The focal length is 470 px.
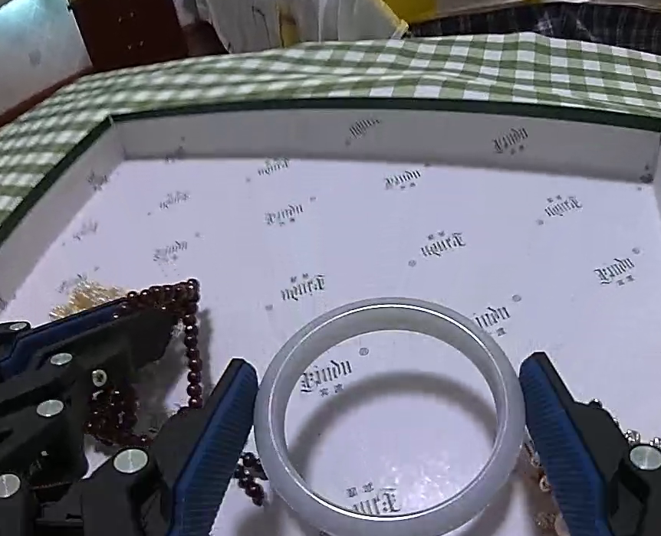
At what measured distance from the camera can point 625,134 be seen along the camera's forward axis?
7.12 inches

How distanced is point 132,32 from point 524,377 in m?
2.220

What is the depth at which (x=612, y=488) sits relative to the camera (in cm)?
6.3

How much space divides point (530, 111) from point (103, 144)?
0.853 feet

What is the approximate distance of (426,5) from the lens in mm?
413

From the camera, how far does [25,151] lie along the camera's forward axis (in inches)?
14.83

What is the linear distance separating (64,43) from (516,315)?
2.621 m

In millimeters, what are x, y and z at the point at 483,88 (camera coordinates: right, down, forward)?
(92, -111, 262)

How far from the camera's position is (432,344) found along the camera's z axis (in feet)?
0.523

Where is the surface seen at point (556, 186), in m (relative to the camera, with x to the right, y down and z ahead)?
(0.106, -0.038, 0.201)

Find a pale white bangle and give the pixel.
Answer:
(391, 518)

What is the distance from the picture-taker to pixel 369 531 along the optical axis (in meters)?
0.093

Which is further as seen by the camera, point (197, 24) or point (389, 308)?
point (197, 24)

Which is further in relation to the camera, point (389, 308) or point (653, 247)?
point (653, 247)

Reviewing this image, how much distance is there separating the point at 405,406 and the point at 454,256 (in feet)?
0.225

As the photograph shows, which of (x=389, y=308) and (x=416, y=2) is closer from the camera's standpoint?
(x=389, y=308)

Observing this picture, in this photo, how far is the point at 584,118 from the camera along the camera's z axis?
7.29 inches

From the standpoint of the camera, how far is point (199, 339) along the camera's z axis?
0.182 m
